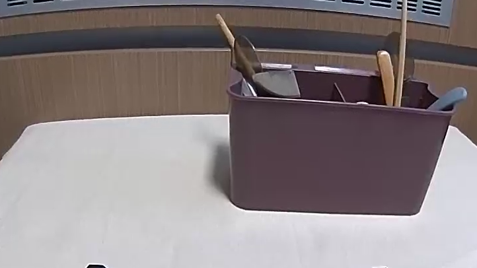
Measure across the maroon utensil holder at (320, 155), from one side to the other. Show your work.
Actual size ≈ 13.1 cm
Opposite edges: (336, 212), (341, 68)
Apparent size = √((341 − 336)² + (212 − 68)²) = 144 px
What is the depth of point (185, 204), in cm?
35.3
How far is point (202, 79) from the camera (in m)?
0.494
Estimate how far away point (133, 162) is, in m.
0.411
